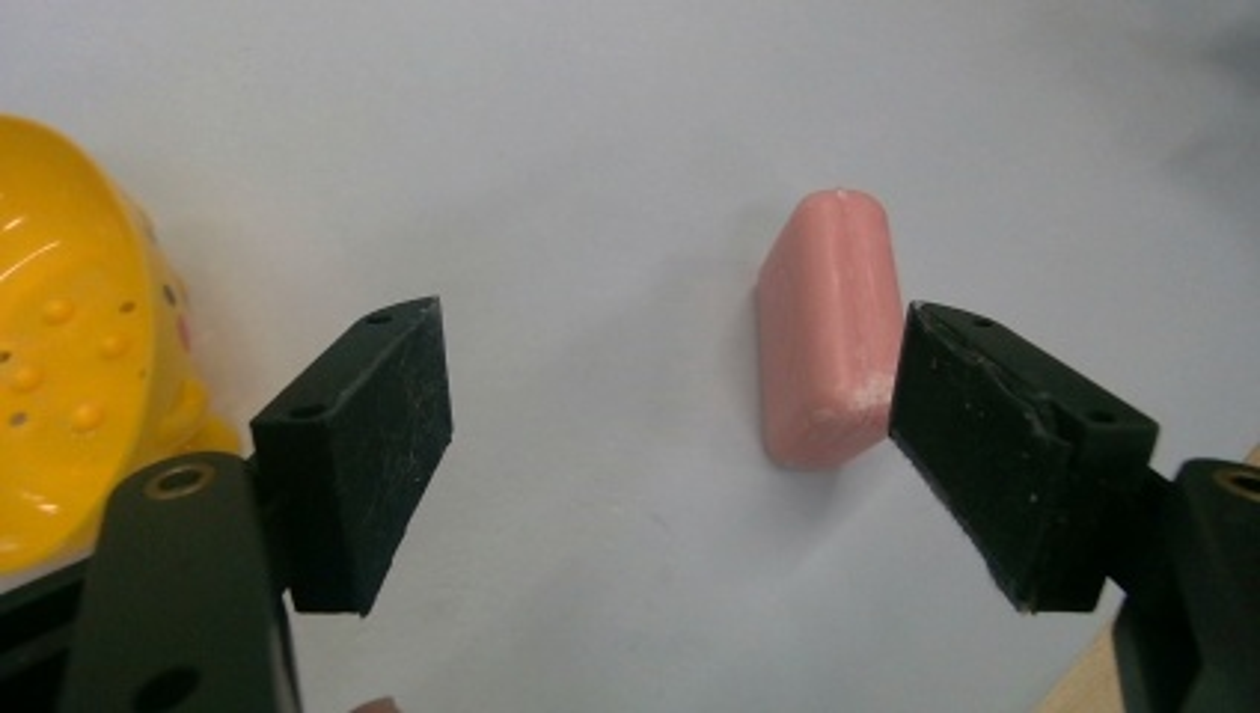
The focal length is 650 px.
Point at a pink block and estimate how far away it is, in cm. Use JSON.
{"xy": [821, 337], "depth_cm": 17.8}
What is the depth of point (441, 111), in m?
0.26
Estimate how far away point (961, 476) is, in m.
0.09
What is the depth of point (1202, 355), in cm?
25.2
